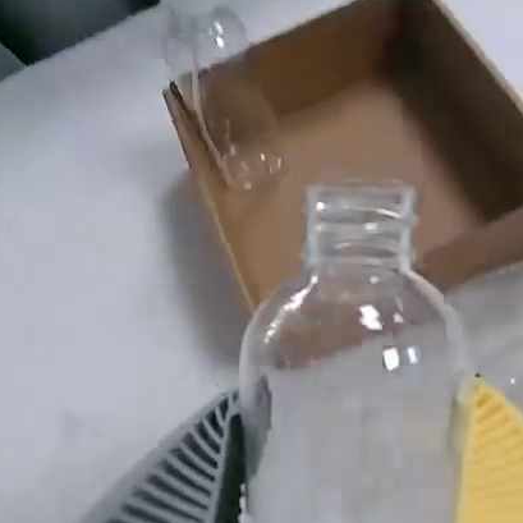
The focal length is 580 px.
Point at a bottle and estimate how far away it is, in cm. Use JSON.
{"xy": [206, 35], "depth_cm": 24.8}
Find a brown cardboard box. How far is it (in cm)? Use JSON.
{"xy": [379, 88], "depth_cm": 33.0}
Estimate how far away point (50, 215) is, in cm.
33.4
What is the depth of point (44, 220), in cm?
33.3
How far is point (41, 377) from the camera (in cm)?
29.3
